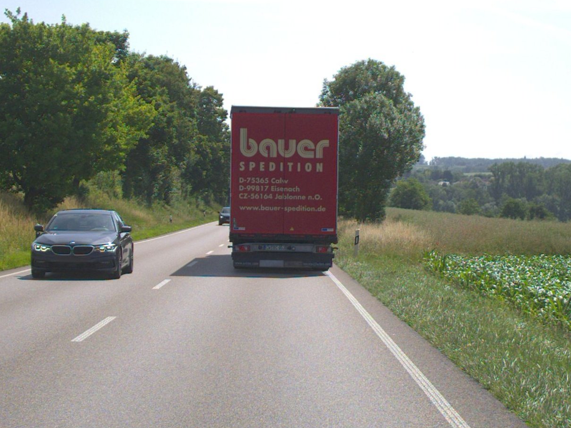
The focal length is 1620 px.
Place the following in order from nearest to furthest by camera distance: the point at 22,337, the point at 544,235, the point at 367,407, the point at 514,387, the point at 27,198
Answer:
the point at 367,407 < the point at 514,387 < the point at 22,337 < the point at 544,235 < the point at 27,198

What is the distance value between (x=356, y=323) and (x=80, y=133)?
144ft

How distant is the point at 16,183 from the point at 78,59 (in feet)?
21.8

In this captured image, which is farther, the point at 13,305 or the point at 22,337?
the point at 13,305

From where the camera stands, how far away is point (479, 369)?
15179 mm

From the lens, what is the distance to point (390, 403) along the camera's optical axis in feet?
41.6

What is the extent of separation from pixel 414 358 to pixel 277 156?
21.2 metres

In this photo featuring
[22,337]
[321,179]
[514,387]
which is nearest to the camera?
[514,387]

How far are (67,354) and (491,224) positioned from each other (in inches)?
1819

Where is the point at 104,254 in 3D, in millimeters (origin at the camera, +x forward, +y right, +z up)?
(34548, -3850, -858)

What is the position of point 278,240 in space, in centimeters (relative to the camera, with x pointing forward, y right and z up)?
(4101, -16, -68)

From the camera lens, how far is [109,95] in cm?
6441

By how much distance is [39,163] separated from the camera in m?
64.9

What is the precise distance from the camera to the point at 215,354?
16.6 meters

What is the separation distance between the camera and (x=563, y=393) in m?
12.8

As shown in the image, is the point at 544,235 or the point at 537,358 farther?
the point at 544,235

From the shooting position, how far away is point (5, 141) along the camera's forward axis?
64750 mm

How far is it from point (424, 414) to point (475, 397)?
1.22 m

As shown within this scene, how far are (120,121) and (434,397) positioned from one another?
52.3 metres

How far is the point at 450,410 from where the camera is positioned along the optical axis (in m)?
12.3

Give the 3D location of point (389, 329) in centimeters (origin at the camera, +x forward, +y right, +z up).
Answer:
(2049, 131, -145)

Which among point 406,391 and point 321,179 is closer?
point 406,391

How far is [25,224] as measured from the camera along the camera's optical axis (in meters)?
55.3
